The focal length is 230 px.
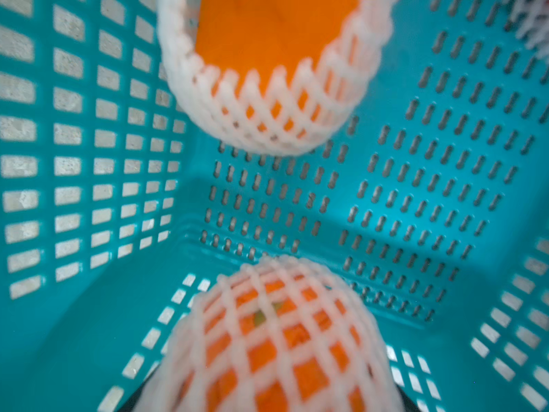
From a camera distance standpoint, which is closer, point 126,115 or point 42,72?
point 42,72

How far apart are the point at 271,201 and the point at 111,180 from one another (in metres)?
0.084

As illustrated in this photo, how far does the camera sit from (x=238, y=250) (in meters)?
0.159

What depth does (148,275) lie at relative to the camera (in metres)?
0.134

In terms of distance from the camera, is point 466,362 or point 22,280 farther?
point 466,362

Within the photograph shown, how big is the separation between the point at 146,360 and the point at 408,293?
0.155 meters

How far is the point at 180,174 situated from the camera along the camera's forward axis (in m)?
0.138

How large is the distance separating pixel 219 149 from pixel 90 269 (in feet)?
0.292

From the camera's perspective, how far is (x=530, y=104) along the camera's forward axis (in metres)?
0.122

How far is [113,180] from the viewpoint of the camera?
3.94 inches

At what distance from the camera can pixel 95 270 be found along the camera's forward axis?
0.104 m

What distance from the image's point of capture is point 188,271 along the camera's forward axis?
0.151 m

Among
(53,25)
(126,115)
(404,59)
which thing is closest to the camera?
(53,25)

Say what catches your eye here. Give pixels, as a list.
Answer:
- netted orange [268, 342]

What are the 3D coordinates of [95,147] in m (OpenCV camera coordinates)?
(-0.071, -0.022, 0.089)

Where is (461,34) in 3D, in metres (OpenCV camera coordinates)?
(0.090, -0.077, 0.118)

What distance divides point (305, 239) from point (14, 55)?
14.0 centimetres

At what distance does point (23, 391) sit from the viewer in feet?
0.262
